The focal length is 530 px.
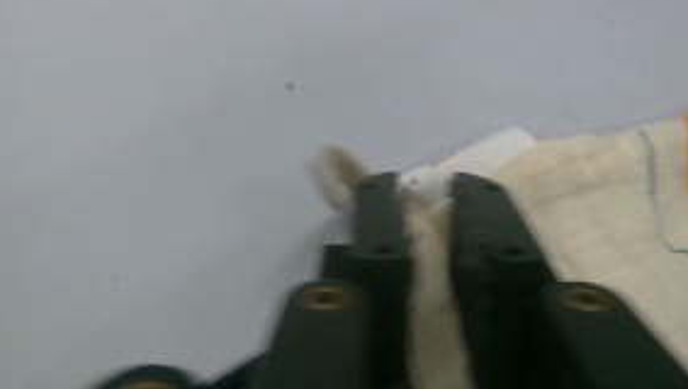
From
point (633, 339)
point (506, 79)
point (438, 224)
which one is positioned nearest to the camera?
point (633, 339)

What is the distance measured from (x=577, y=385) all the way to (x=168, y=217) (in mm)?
87

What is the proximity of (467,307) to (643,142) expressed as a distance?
0.06 meters

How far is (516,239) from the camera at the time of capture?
0.08m

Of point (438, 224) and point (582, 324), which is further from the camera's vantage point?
point (438, 224)

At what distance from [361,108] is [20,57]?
85 mm

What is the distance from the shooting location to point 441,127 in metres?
0.13

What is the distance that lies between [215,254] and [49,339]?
0.03m

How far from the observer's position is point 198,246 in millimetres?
111

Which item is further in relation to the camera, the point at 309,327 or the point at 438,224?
the point at 438,224

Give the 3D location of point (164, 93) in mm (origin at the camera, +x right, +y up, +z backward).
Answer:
(-43, 24, -133)

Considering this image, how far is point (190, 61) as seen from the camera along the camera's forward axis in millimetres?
138

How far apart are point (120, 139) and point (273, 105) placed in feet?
0.12

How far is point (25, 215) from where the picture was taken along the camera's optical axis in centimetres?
11.5

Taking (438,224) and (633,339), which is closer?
(633,339)

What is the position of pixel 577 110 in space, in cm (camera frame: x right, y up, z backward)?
(5.9, 2.1, -12.9)

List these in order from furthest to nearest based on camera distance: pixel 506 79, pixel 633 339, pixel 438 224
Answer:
pixel 506 79
pixel 438 224
pixel 633 339

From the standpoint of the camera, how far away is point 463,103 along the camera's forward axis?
0.13 m

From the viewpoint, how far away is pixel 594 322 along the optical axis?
65 mm

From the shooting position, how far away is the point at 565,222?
10.1 centimetres

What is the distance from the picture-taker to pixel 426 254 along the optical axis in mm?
95

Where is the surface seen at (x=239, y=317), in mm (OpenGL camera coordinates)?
(-20, -24, -103)

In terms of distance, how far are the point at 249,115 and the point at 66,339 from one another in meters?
0.06
